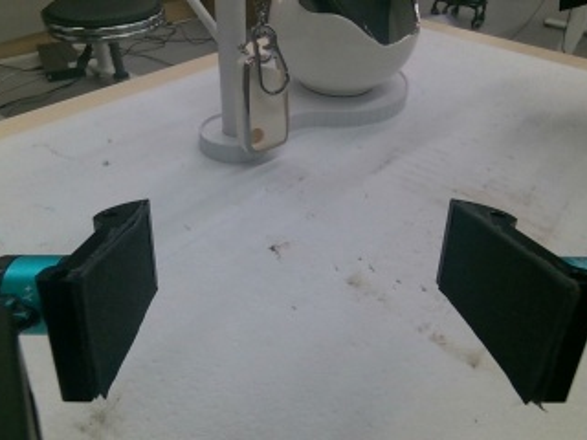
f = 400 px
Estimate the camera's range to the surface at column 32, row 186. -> It's roughly 27.4 cm from the lens.
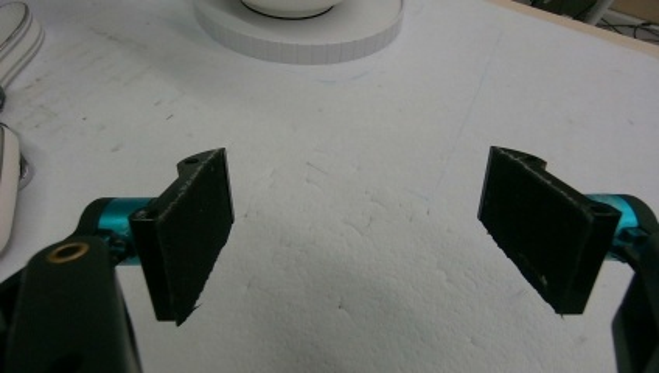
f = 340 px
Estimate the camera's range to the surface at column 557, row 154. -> It's roughly 19.6 cm from the lens.
